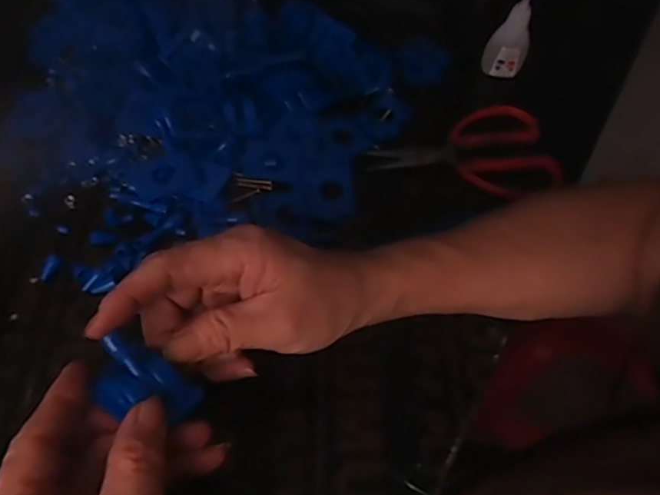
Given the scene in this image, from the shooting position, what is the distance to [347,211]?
410 millimetres

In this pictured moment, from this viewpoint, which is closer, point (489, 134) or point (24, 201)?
point (24, 201)

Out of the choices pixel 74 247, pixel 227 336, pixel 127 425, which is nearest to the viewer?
pixel 127 425

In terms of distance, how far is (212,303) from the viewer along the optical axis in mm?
298

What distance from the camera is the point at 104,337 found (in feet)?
0.834

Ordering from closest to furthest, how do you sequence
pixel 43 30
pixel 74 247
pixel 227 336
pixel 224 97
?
pixel 227 336 → pixel 74 247 → pixel 224 97 → pixel 43 30

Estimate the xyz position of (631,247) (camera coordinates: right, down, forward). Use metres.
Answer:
(0.179, 0.000, 0.342)

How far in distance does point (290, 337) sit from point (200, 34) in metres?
0.300

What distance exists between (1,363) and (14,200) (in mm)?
119

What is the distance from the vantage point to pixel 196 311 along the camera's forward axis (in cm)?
29.7

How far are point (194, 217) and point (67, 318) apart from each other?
0.335ft

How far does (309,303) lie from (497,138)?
0.824ft

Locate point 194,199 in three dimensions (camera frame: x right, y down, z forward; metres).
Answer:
(-0.094, -0.033, 0.400)

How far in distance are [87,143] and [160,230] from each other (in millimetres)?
98

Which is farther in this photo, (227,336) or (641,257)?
(641,257)

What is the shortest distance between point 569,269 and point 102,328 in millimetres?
256

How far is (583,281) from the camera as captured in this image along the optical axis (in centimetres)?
33.9

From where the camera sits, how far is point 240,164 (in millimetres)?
419

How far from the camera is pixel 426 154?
44.4 centimetres

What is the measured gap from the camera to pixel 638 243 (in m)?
0.342

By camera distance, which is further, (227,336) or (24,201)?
(24,201)

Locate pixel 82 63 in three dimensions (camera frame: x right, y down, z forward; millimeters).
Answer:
(-196, -146, 455)

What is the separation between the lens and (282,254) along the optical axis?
27.8cm
